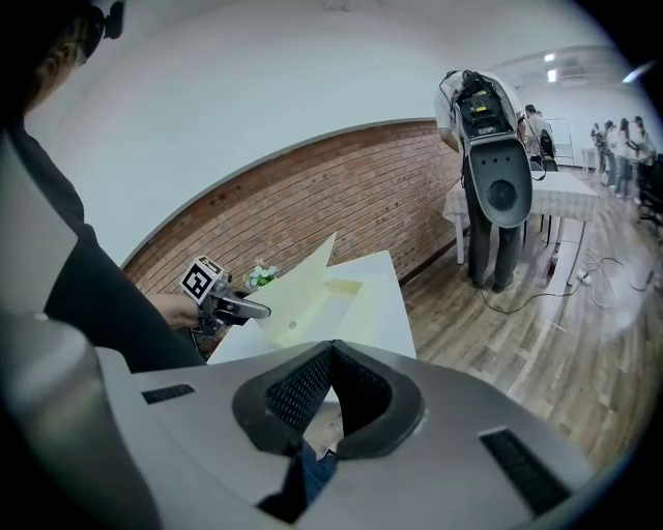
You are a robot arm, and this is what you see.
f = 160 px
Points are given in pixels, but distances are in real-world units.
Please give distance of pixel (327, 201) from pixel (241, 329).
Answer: roughly 0.925 meters
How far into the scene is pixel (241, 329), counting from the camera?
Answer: roughly 0.636 meters
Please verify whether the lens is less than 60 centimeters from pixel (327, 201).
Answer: nope
